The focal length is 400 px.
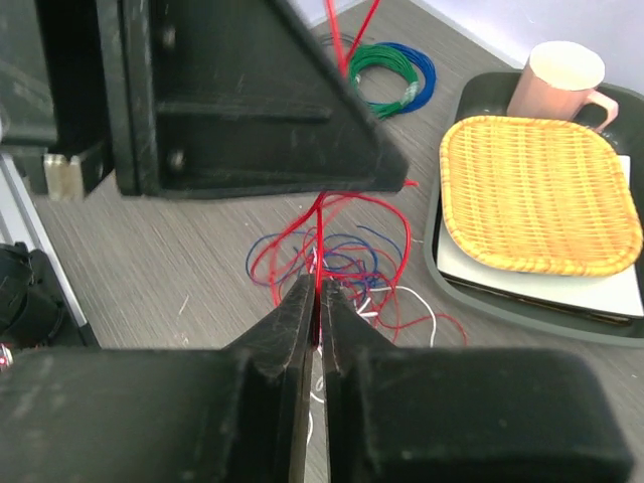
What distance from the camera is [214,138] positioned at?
11.1 cm

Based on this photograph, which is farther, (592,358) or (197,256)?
(197,256)

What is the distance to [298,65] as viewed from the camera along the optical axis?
0.360 feet

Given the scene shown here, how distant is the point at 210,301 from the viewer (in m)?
0.46

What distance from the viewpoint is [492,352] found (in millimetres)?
35

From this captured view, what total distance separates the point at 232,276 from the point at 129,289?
12.6 centimetres

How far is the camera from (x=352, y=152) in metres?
0.13

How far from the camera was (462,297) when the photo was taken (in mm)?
380

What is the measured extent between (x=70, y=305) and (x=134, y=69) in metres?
0.47

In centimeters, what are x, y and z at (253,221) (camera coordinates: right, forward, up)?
(-9.0, 50.5, 2.5)

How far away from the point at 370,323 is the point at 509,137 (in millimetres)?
270

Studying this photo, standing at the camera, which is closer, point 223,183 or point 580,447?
point 580,447

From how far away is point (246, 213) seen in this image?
511 millimetres

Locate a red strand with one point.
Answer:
(318, 242)

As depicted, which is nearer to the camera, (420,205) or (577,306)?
(577,306)

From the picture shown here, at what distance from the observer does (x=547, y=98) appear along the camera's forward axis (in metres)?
0.45

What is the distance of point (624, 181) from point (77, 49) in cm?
50.3

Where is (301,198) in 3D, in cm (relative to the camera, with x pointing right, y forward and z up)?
(-2.9, 51.9, 5.6)
